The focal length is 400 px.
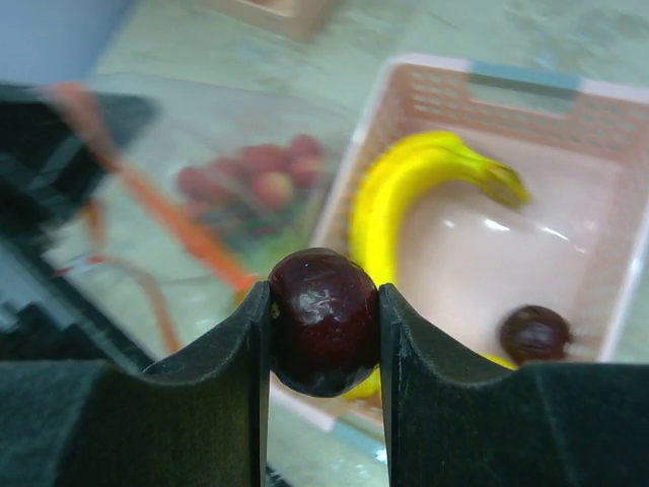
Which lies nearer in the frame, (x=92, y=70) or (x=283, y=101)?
(x=283, y=101)

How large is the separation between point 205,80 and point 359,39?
196 mm

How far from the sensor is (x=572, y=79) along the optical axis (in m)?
0.276

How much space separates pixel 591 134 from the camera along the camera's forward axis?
312 millimetres

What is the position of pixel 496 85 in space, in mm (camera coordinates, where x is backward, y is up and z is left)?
(-299, 123, -125)

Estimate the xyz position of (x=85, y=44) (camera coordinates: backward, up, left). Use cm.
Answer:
(-56.7, 29.5, 35.4)

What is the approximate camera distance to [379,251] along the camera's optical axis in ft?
1.006

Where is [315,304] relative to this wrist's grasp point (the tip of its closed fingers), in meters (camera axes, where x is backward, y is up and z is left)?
(0.027, -0.001, 0.004)

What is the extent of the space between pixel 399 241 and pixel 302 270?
0.831 ft

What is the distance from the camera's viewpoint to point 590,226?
32.7cm

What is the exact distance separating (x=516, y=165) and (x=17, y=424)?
1.266ft

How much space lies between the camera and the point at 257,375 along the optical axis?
9.1 centimetres

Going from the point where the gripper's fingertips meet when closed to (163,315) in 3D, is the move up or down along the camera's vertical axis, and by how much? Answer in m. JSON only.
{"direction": "down", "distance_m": 0.057}

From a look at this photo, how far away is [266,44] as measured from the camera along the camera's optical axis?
0.472 meters

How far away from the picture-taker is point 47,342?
0.475m

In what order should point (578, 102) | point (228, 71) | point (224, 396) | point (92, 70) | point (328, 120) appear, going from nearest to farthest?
point (224, 396)
point (578, 102)
point (328, 120)
point (228, 71)
point (92, 70)

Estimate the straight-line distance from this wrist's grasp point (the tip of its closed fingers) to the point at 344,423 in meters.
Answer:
0.173

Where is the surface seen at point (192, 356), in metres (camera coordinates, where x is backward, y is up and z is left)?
(-0.080, -0.022, 0.028)

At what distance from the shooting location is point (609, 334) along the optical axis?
9.47 inches

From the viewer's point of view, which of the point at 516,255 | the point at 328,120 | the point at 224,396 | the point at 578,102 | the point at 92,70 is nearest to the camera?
the point at 224,396

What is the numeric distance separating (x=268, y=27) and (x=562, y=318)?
432 mm

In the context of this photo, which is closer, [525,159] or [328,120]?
[525,159]

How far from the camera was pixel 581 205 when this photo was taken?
1.091ft

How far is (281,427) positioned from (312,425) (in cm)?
3.2

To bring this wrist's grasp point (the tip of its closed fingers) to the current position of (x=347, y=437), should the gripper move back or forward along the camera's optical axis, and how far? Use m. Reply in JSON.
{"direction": "forward", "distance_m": 0.128}

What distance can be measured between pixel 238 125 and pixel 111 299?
0.838 ft

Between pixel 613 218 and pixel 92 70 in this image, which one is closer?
pixel 613 218
